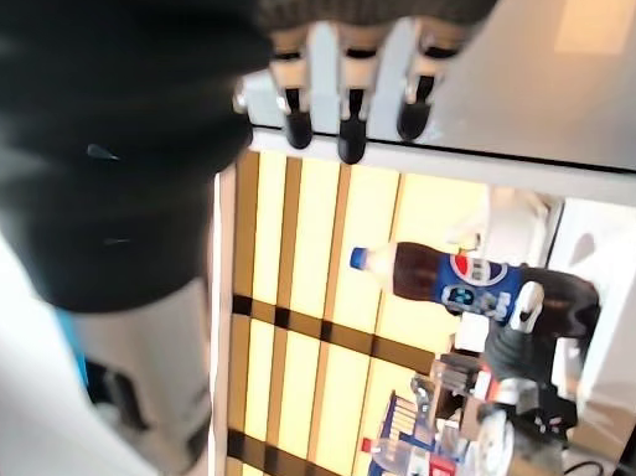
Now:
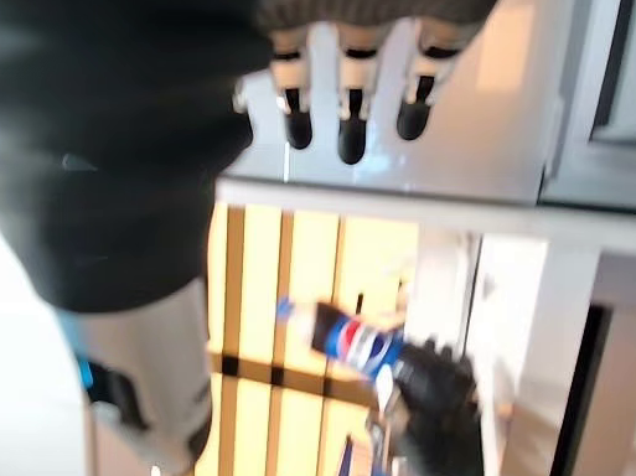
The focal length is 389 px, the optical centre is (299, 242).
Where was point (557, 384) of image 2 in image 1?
out of view
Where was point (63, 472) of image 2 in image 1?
hidden
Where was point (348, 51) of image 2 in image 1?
on the gripper
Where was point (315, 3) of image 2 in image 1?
on the gripper
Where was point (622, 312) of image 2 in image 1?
out of view
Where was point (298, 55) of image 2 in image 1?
on the gripper
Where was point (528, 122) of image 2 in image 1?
out of view
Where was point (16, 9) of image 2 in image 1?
on the gripper
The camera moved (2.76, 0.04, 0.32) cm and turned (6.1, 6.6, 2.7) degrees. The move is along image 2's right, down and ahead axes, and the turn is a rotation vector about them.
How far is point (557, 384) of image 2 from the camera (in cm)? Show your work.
Same point in image 1: out of view, so can't triangulate
Estimated depth ≈ 34.8 cm
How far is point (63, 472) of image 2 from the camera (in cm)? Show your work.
Same point in image 1: hidden, so can't triangulate
Estimated depth ≈ 86.8 cm
